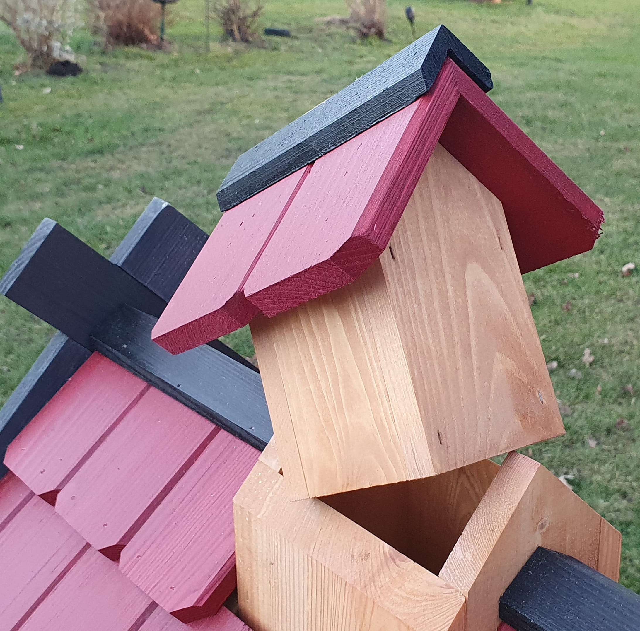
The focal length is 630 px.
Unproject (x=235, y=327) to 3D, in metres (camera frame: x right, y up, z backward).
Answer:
(-0.12, -0.02, -0.89)

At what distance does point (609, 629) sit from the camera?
84 cm

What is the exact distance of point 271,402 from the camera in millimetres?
1021

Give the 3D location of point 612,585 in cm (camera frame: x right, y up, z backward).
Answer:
(42, -39, -90)

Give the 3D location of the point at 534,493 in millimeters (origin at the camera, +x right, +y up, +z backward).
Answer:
(305, -253, -893)

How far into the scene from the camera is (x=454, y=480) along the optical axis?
118 cm

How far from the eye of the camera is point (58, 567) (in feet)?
4.21

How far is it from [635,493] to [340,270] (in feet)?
9.58

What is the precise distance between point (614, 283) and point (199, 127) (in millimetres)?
5183

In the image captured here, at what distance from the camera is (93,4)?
36.4ft

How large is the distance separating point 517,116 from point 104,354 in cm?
753

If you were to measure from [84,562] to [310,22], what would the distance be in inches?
563

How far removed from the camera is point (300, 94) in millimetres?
8906

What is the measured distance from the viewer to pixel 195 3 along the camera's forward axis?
14977mm

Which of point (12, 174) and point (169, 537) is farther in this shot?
point (12, 174)

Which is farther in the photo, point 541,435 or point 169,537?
point 169,537

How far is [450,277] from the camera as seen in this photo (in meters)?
0.91

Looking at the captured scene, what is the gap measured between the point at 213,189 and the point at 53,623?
17.0 feet

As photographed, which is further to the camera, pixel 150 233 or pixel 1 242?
pixel 1 242

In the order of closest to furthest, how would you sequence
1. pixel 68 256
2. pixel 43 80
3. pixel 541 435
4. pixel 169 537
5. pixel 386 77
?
pixel 386 77, pixel 541 435, pixel 169 537, pixel 68 256, pixel 43 80

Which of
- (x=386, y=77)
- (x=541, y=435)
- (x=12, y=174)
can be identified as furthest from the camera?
(x=12, y=174)

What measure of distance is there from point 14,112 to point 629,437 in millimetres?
7621

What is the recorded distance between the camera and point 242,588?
107 cm
